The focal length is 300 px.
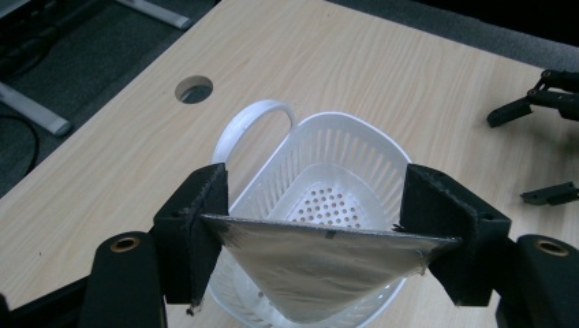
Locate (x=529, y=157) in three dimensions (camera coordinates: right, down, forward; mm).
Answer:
(263, -7, 323)

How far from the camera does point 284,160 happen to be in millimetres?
234

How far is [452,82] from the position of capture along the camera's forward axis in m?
0.376

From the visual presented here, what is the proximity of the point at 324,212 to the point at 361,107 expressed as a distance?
0.145m

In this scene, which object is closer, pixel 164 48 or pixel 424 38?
pixel 424 38

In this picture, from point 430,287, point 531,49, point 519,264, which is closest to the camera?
point 519,264

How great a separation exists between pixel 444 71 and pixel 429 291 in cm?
27.7

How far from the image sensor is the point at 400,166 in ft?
0.709

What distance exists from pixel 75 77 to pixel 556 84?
159.6 centimetres

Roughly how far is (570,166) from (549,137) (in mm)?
38

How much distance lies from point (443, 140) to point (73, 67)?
5.137 ft

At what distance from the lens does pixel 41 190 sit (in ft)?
1.038

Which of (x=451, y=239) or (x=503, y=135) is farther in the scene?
(x=503, y=135)

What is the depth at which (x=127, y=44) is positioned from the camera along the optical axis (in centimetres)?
138.4

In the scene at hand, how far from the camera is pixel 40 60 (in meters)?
1.349

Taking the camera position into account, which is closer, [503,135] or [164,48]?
[503,135]

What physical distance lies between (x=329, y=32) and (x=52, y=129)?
1199 millimetres

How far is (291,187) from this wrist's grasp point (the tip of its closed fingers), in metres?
0.166

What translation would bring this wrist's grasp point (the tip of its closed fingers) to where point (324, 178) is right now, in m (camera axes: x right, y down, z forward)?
(0.026, 0.007, 0.188)

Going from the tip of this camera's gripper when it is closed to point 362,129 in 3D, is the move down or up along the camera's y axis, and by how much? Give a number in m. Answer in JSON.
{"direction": "up", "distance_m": 0.034}

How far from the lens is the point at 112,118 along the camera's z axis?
0.361m

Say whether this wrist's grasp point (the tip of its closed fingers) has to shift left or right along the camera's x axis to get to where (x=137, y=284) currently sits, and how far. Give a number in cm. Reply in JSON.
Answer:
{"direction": "left", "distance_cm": 3.8}

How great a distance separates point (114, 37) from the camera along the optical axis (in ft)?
4.617

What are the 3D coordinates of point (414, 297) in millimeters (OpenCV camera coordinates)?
(109, 116, 257)

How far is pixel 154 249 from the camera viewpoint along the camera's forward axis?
0.065 metres

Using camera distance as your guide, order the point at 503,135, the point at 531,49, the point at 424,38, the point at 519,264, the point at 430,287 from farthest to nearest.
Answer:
1. the point at 531,49
2. the point at 424,38
3. the point at 503,135
4. the point at 430,287
5. the point at 519,264

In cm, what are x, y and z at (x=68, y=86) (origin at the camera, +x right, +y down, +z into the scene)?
(-95.3, -33.4, 126.9)
